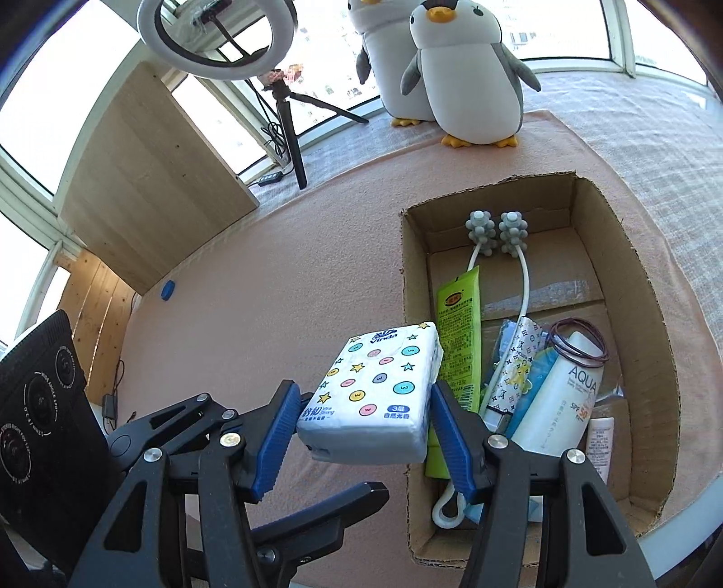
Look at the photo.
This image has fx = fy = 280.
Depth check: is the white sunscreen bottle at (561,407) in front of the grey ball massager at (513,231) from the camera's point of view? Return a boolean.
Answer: True
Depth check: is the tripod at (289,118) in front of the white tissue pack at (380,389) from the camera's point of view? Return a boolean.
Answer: False
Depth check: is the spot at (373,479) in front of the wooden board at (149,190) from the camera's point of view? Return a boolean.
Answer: True
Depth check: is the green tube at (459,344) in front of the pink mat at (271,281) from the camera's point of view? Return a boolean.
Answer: True
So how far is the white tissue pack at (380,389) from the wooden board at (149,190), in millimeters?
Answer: Around 625 mm
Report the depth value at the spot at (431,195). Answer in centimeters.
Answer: Around 29.9 cm
